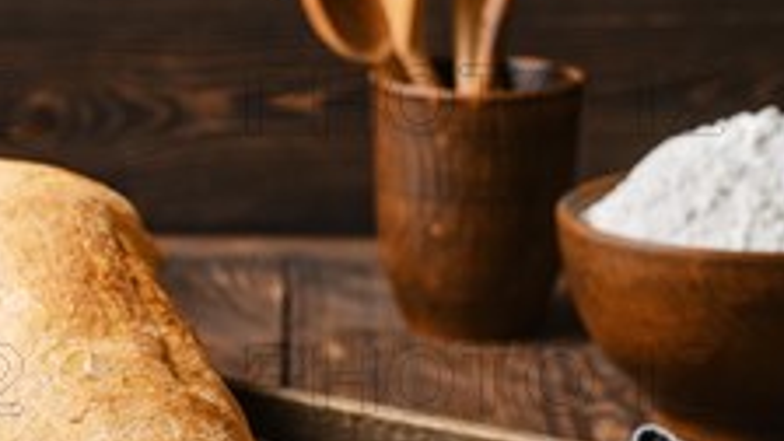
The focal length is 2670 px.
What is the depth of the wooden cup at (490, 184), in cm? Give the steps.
Edges: (513, 57), (511, 342)
True span ≈ 17.9 cm
Apparent span = √((513 − 511)² + (342 − 57)²) = 285 px
Depth = focal length × true span / apparent span = 2670 × 17.9 / 285 = 167.7 cm
